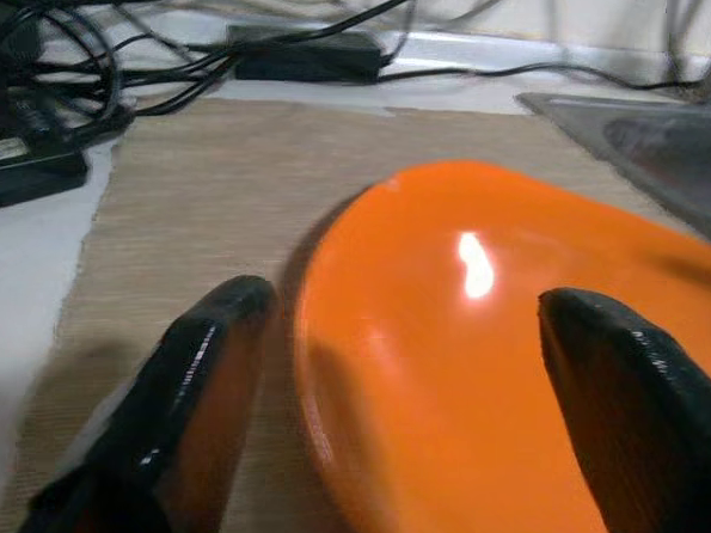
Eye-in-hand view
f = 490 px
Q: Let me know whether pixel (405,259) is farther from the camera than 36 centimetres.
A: no
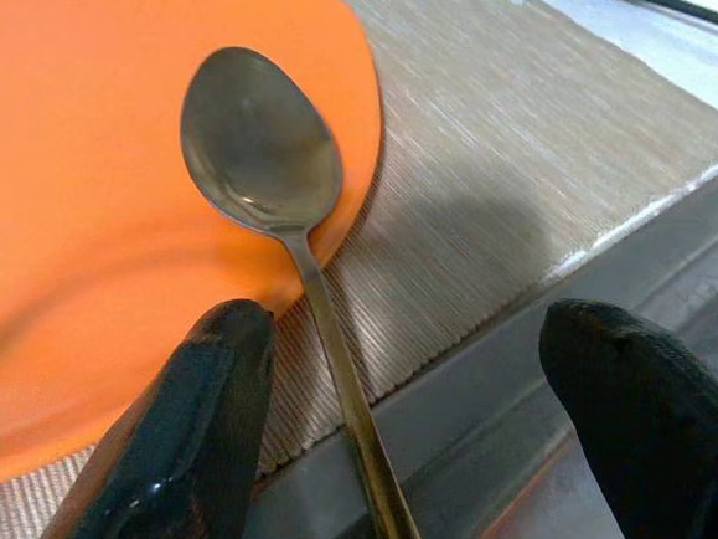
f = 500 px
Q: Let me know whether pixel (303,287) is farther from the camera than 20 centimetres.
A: no
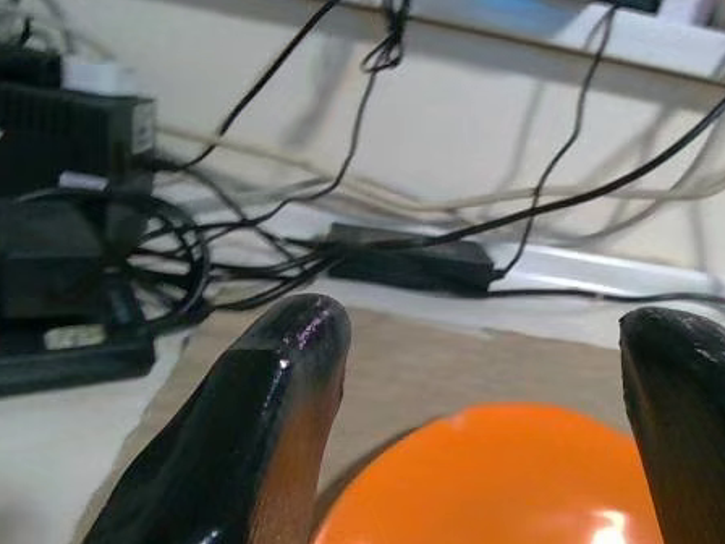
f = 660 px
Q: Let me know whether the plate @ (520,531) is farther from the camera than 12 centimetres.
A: yes
